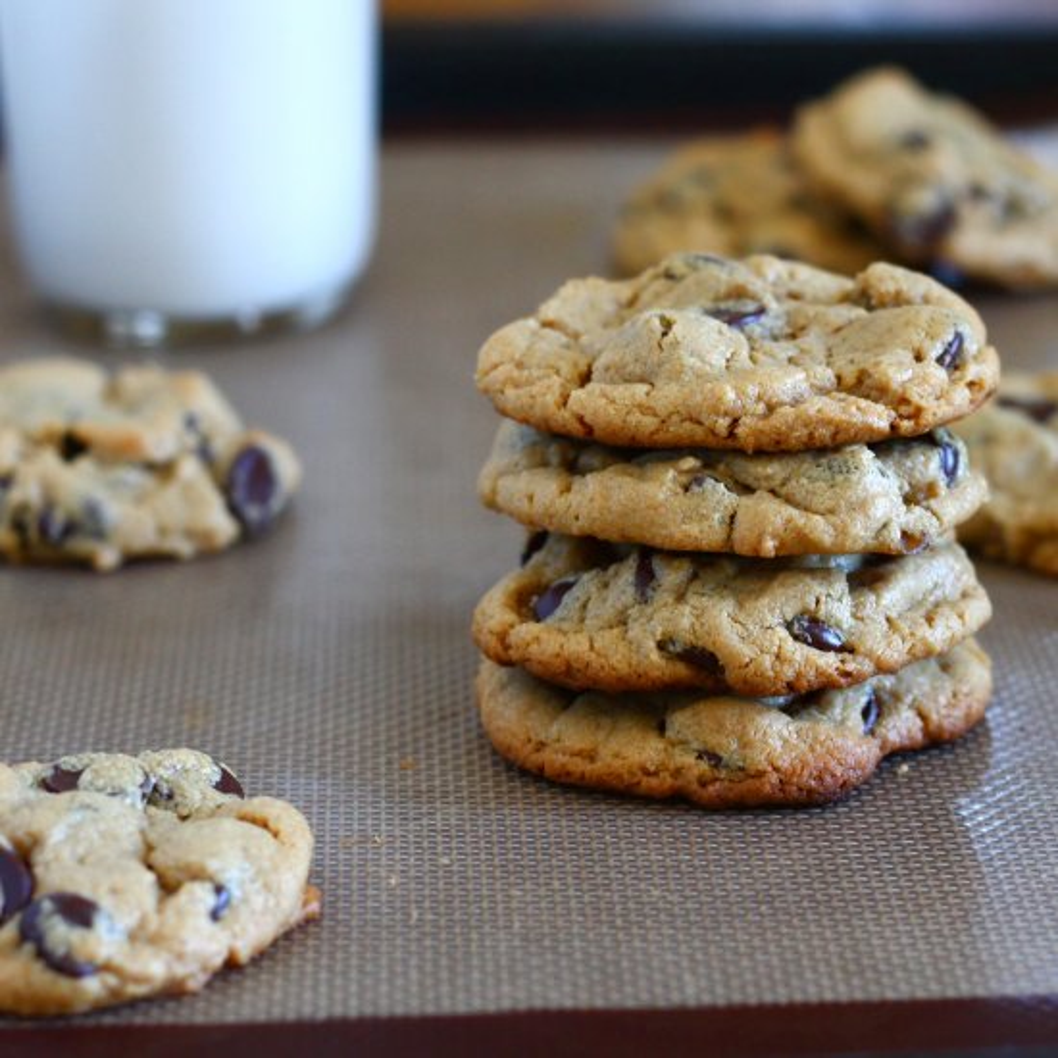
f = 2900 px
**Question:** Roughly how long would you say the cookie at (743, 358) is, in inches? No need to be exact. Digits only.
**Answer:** 3

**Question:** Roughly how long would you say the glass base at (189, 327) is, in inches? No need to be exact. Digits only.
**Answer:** 2

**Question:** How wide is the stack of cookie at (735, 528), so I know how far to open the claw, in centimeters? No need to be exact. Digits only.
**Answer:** 7

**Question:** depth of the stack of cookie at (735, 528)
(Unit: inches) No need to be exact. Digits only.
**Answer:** 15

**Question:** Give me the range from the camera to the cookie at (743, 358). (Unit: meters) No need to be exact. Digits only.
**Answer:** 0.38

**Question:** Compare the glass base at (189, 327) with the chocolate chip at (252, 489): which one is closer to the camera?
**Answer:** chocolate chip

